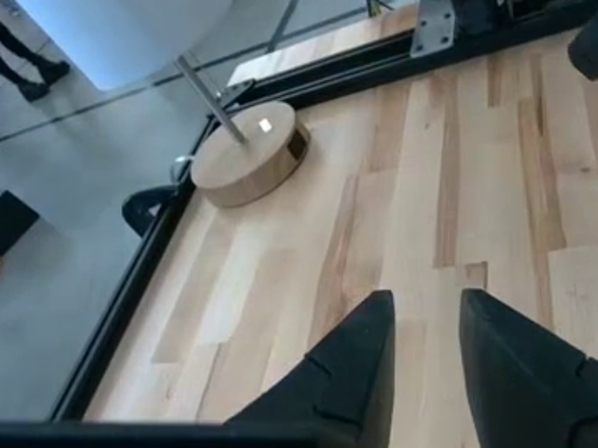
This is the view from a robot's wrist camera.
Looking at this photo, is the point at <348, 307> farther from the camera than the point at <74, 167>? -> no
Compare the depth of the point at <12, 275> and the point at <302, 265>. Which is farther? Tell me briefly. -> Looks like the point at <12, 275>.
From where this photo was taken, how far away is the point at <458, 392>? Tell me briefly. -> Depth: 33.3cm.
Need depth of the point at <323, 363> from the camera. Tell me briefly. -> 7.3cm, roughly.
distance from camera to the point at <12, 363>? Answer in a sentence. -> It's about 244.1cm away.
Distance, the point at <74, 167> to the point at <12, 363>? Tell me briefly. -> 147.2cm or so.
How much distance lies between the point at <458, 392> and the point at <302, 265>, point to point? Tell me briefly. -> 19.6cm
